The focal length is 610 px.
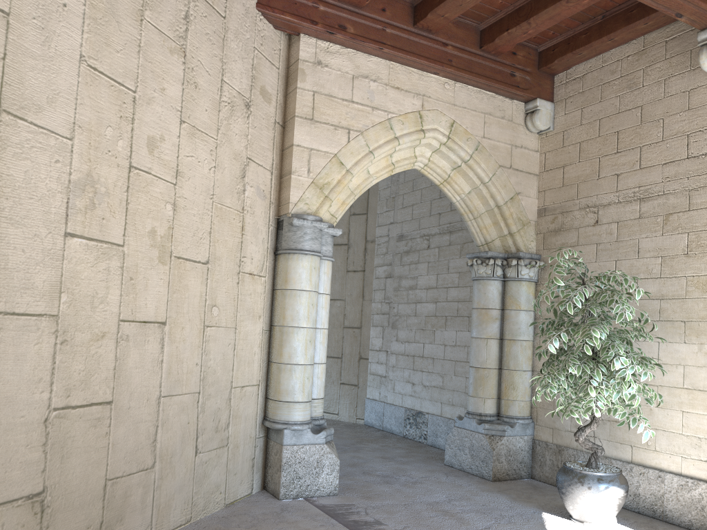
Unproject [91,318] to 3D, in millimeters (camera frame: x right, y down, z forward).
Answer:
(-1064, 102, 2483)

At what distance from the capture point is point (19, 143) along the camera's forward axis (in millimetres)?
2135

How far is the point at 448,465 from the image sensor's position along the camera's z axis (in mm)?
4973

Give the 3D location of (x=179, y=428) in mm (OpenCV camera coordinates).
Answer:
(-875, 680, 3068)

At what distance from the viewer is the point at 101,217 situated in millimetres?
2515

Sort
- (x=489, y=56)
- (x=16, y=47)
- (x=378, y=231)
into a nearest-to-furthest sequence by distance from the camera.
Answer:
(x=16, y=47) → (x=489, y=56) → (x=378, y=231)

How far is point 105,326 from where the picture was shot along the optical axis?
2.56 metres

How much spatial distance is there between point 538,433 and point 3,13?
13.8 feet

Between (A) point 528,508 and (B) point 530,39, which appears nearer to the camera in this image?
(A) point 528,508

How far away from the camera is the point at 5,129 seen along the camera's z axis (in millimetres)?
2082

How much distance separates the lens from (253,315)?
3742mm

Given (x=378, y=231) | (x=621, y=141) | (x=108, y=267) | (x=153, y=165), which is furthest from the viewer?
(x=378, y=231)

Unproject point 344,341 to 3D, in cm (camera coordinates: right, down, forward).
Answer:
(-11, 56, 722)

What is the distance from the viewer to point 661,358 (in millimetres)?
3848

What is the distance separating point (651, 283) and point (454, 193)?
5.11 ft

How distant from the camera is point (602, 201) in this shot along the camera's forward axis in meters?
4.34

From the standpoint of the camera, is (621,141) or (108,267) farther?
(621,141)

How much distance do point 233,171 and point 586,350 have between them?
2204 mm

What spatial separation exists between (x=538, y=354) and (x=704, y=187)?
1412 millimetres

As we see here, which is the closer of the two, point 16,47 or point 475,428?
point 16,47

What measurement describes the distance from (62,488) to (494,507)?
8.37 ft

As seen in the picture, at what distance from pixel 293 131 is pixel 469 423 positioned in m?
2.58

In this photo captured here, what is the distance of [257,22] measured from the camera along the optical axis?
3.68 m
